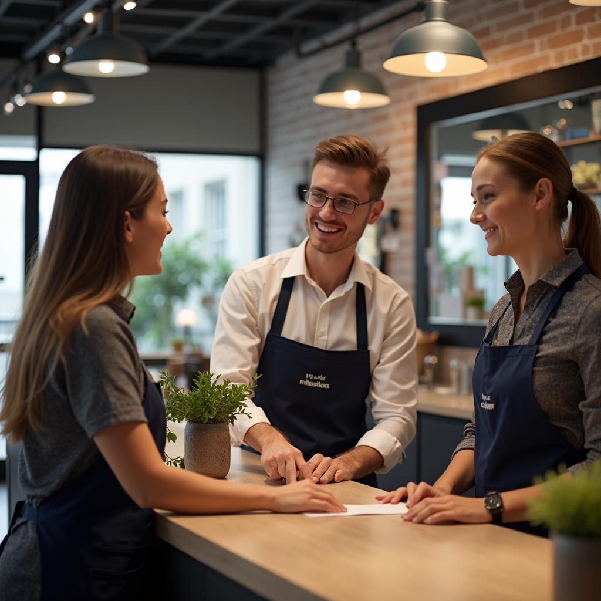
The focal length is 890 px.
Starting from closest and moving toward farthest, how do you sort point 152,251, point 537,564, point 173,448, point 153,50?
point 537,564, point 152,251, point 173,448, point 153,50

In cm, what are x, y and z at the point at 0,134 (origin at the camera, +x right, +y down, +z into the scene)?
(-246, -136, 731)

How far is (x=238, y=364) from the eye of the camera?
2725 millimetres

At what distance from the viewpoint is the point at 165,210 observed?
2066mm

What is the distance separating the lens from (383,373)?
9.09ft

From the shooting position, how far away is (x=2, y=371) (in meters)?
7.32

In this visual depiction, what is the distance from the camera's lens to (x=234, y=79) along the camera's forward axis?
802 cm

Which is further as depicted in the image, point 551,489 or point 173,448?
point 173,448

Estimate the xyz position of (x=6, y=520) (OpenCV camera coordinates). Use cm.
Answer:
(-190, 142, 575)

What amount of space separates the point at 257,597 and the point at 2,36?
660 centimetres

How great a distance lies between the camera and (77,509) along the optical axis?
184cm

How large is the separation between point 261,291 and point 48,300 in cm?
109

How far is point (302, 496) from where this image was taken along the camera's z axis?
198 cm

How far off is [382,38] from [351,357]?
4.12 metres

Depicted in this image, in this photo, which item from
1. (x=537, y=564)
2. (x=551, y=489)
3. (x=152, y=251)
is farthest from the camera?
(x=152, y=251)

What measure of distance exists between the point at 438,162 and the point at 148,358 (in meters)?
2.90

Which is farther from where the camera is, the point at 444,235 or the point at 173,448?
the point at 444,235

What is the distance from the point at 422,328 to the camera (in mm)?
5879

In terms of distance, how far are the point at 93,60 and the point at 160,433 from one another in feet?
8.61

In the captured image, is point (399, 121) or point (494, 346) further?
point (399, 121)

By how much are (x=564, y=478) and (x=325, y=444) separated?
1.40m

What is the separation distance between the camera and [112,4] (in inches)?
214

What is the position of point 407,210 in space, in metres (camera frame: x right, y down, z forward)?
(0.73, -0.61, 6.05)
